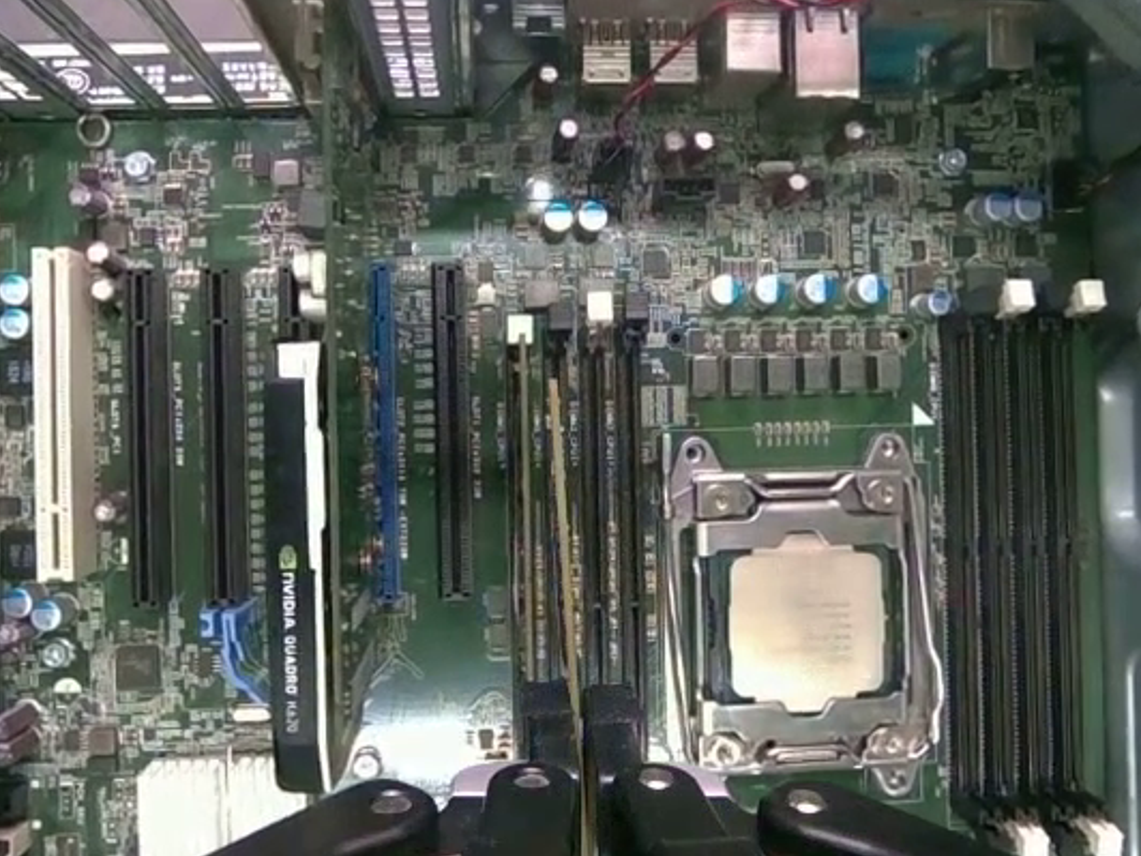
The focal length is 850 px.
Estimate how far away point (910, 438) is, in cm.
24.2
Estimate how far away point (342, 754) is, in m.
0.174
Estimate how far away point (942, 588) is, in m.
0.242
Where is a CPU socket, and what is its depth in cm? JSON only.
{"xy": [801, 653], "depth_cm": 23.2}
